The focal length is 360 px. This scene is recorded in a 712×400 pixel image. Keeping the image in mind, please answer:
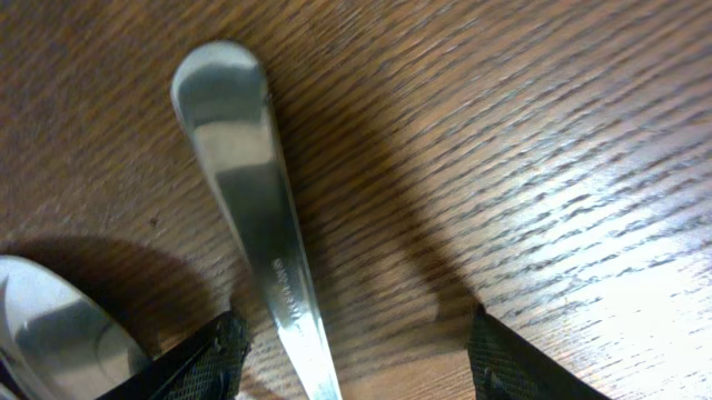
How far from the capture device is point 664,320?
94 millimetres

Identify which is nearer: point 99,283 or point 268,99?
point 268,99

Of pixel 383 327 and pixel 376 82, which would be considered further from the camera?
pixel 383 327

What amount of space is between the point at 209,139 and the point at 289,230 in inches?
1.02

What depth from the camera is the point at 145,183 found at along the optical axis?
8.3 centimetres

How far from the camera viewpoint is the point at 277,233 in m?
0.081

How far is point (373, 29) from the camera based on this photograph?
69 mm

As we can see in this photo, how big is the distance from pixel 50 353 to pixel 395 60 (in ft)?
0.390

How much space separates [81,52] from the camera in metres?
0.073

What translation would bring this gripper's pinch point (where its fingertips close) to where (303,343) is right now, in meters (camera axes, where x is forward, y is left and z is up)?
(0.001, 0.013, -0.004)

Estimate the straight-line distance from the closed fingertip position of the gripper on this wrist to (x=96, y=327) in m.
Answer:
0.068

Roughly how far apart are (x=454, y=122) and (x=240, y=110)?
1.73 inches

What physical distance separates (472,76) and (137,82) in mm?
69

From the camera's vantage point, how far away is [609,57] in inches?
2.76

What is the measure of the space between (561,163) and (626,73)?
0.068 ft

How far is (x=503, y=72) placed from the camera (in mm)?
72

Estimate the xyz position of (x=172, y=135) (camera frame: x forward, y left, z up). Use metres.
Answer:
(0.078, 0.039, 0.014)

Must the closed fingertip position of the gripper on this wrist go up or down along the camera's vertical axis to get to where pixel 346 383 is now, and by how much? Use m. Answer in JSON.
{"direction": "down", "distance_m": 0.020}

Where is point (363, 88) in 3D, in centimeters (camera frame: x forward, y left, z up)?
(7.4, -0.2, 2.3)

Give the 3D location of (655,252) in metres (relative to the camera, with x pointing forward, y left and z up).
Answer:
(0.086, -0.073, -0.013)

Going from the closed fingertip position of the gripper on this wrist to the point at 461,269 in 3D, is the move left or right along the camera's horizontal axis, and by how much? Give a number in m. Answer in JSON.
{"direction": "right", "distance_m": 0.027}

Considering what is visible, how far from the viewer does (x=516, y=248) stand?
87 millimetres

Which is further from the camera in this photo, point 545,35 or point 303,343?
point 303,343

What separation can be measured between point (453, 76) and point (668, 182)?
2.15 inches

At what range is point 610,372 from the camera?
101mm
